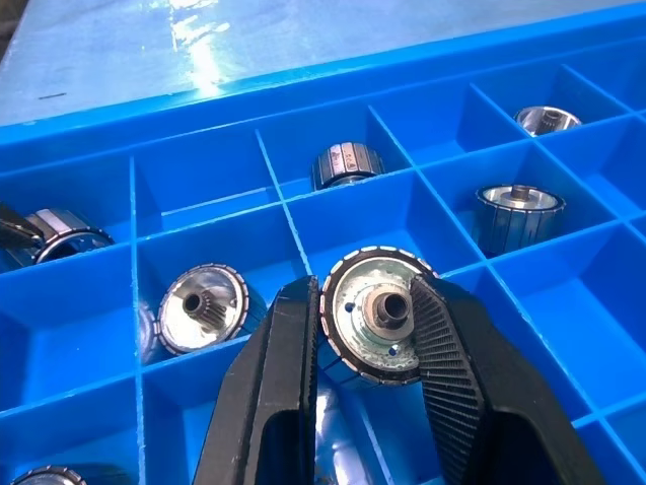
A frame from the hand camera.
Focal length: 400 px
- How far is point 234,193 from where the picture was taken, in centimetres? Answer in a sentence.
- From the lens, point 234,193 is about 18.8 centimetres away.
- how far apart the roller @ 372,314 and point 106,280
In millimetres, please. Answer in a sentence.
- The vector from the roller @ 372,314 to point 106,280 has a length of 103 millimetres.
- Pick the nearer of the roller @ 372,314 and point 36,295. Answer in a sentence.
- Between point 36,295 and the roller @ 372,314, the nearer to the camera turns out to be the roller @ 372,314.
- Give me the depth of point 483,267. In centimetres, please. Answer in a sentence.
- The camera is separated from point 483,267 by 13.1 centimetres.
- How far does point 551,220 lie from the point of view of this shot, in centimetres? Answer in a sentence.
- Point 551,220 lies at roughly 15.4 centimetres from the camera.
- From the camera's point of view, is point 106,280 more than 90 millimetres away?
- Yep
